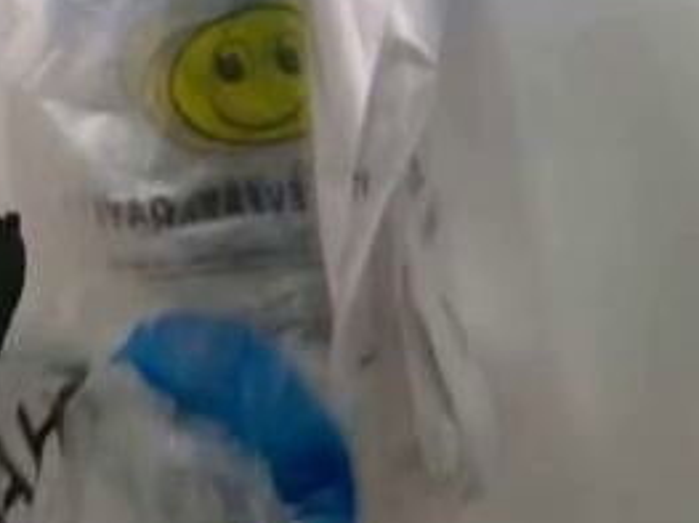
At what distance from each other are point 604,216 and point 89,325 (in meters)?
0.312

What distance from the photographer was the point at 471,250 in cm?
52.2

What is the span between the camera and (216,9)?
0.483 meters

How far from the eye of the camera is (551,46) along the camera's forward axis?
1.603 ft

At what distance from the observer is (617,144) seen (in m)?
0.495

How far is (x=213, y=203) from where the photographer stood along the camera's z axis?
0.501 meters

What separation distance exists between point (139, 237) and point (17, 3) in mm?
134

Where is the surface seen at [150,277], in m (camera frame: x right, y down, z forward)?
(-0.120, 0.007, 0.510)

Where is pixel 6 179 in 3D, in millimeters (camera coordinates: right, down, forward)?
(-240, -43, 586)

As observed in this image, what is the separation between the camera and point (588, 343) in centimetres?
52.2

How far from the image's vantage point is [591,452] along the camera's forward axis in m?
0.536

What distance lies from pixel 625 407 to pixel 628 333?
0.116ft

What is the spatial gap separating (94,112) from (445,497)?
0.936 feet

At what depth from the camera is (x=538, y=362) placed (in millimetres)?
530

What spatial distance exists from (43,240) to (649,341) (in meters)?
0.370

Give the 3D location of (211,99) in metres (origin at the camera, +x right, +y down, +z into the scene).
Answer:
(-0.081, -0.070, 0.492)

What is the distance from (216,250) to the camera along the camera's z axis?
19.86 inches
